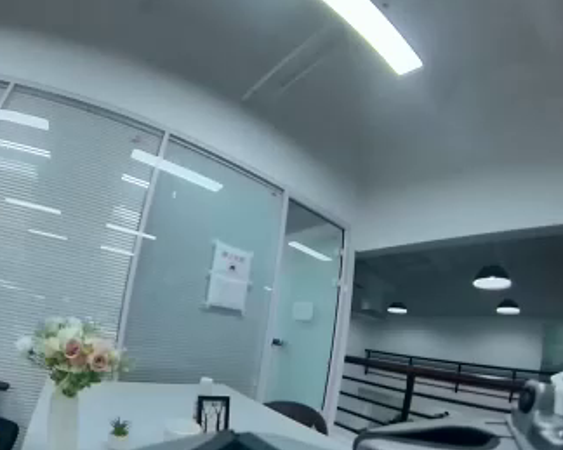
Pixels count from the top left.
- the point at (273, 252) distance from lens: 217 cm
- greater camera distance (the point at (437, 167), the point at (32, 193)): the point at (437, 167)
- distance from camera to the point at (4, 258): 93 cm
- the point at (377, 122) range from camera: 300 cm
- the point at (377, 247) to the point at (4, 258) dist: 310 cm
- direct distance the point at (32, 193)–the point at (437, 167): 329 cm
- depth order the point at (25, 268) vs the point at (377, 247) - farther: the point at (377, 247)
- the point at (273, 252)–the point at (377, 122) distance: 199 cm
